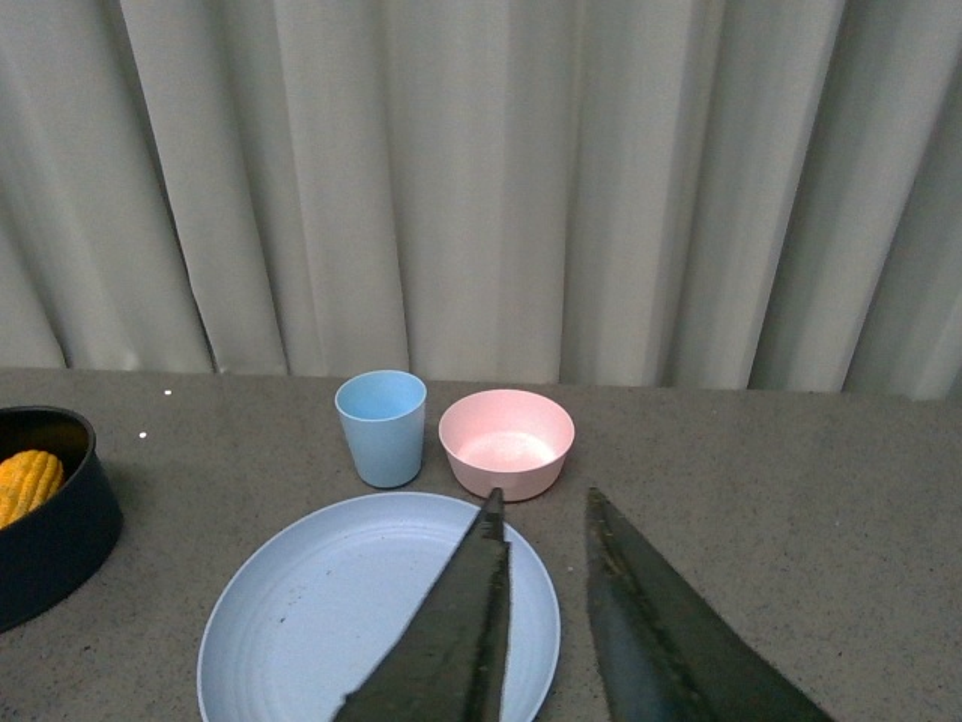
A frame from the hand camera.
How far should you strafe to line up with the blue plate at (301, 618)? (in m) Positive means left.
0.13

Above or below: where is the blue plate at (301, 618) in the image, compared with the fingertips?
below

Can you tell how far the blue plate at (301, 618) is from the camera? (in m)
0.40

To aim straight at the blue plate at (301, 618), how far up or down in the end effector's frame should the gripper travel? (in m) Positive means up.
-0.28

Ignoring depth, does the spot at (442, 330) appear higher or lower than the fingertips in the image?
higher

